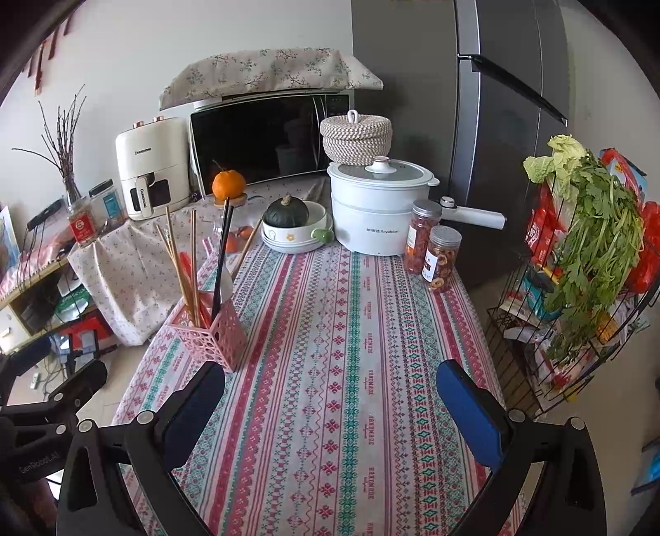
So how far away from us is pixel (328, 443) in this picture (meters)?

around 0.264 m

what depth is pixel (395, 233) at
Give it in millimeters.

around 496 mm

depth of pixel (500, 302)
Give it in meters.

around 0.515 m

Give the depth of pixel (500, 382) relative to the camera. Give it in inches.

around 19.4 in

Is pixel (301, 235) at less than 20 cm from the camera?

no

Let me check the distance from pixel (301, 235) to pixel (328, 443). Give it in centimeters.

around 40.0 cm

